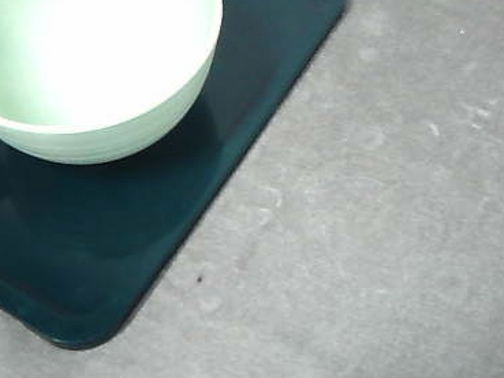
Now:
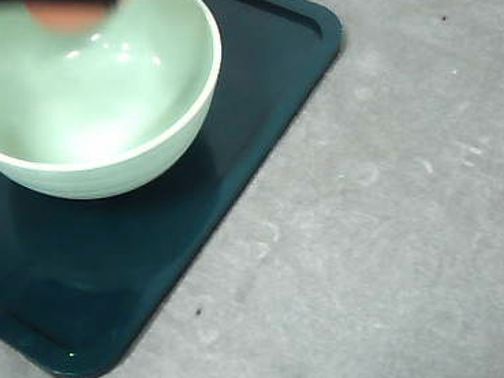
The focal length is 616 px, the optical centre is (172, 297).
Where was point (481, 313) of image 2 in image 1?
[487, 278]
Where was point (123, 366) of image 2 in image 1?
[124, 334]
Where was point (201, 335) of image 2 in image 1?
[202, 302]
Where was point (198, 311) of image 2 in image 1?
[199, 278]
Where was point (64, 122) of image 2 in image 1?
[61, 85]
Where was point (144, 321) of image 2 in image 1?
[144, 288]
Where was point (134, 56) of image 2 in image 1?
[132, 16]
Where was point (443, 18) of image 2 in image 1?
out of view
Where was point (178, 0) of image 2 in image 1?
out of view
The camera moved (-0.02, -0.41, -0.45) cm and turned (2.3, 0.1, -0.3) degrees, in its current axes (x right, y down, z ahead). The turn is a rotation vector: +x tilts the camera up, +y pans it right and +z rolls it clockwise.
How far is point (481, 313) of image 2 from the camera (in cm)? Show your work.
Same point in image 1: (487, 278)
Lens distortion: small
Corrected for the turn = (487, 278) rotated by (-2.3, -0.1, 0.3) degrees = (486, 304)
Shift in y = 304 - 313 = -9 px, too small to triangulate
Depth by eye ~ 28.8 cm
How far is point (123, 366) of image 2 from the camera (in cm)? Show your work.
Same point in image 1: (124, 334)
Lens distortion: small
Corrected for the turn = (124, 334) rotated by (-2.3, -0.1, 0.3) degrees = (123, 359)
Shift in y = 359 - 366 = -7 px, too small to triangulate
Depth by eye ~ 29.0 cm
